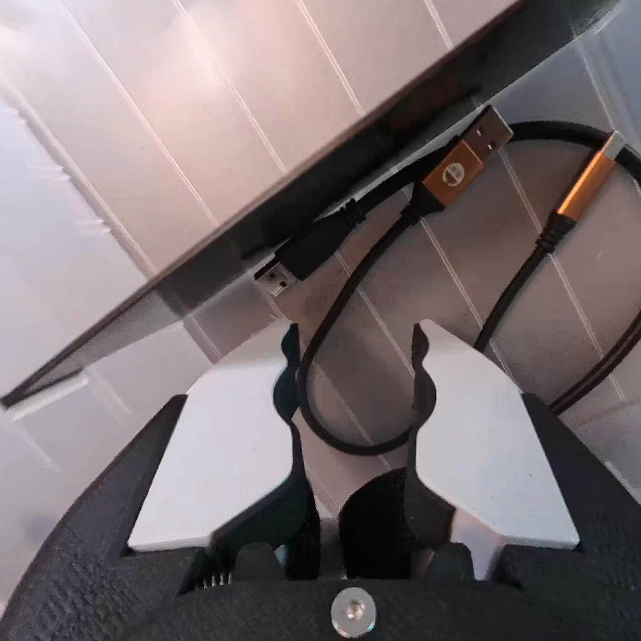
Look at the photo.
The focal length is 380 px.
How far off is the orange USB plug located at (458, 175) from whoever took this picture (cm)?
12.5 centimetres
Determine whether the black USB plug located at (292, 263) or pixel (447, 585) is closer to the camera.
pixel (447, 585)
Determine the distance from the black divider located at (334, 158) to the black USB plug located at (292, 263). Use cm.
7.0 centimetres
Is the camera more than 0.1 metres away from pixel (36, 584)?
no
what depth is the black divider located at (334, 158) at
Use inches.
3.0 inches
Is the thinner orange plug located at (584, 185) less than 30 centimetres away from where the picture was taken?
yes
